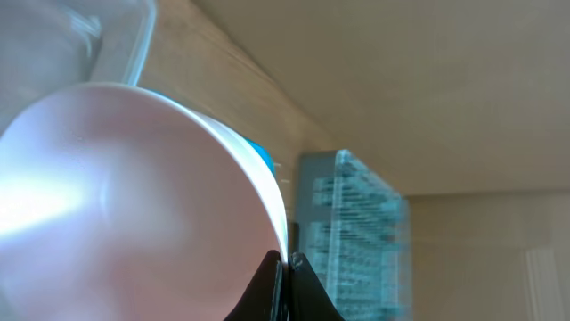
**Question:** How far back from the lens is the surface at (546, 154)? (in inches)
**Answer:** 28.8 in

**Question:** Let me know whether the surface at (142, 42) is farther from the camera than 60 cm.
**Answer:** no

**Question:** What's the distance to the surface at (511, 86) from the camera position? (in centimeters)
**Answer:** 54.1 cm

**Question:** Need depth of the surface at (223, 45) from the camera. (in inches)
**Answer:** 20.4 in

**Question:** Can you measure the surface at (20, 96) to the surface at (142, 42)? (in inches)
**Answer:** 5.1 in

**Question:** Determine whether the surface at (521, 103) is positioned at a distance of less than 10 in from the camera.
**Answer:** no

